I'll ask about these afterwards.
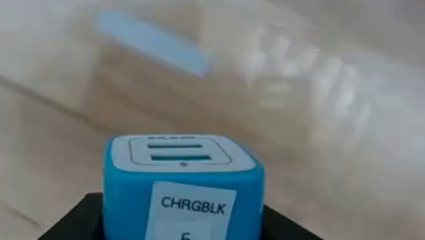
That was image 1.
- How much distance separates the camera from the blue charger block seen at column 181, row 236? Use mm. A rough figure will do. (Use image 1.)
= 81
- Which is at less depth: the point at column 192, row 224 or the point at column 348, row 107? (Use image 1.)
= point at column 192, row 224
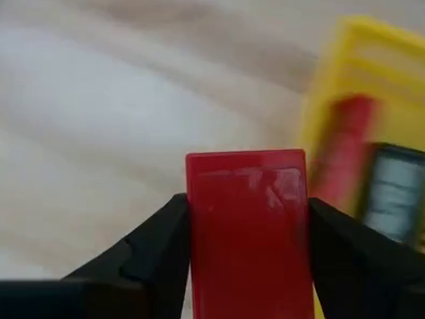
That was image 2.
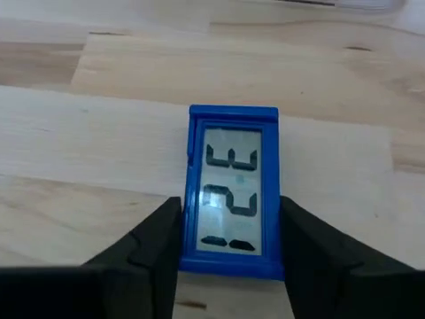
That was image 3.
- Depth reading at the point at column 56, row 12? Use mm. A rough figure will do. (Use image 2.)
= 216
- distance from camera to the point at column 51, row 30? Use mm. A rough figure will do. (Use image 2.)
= 216
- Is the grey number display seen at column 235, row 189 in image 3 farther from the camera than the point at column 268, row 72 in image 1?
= no
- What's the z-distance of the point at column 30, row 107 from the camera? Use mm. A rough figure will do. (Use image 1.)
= 138
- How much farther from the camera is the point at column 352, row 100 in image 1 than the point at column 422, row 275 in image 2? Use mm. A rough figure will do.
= 92
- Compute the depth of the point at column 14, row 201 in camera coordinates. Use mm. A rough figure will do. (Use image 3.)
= 110
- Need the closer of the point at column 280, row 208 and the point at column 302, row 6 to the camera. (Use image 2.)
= point at column 280, row 208
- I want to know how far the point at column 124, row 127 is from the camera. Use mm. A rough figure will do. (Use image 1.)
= 144
